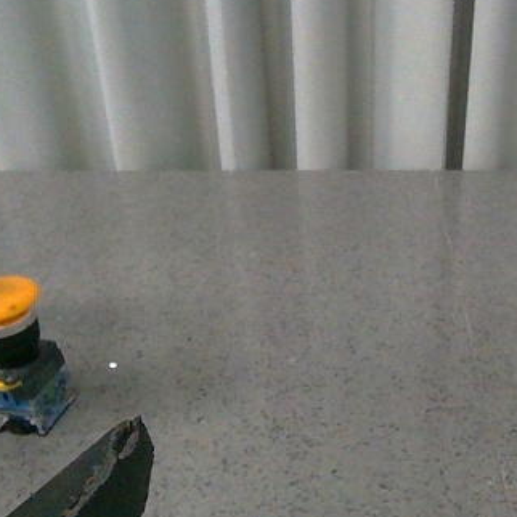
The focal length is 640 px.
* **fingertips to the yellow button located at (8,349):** 26.3 centimeters
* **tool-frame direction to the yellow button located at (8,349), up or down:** down
